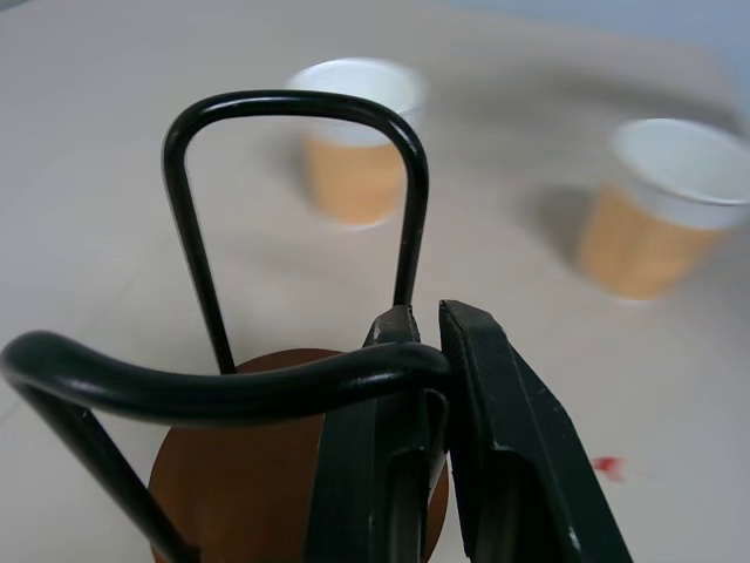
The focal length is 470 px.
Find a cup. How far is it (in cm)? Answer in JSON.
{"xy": [675, 192], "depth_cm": 21.6}
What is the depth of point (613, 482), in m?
0.202
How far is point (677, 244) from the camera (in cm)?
23.2
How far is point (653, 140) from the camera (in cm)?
25.2
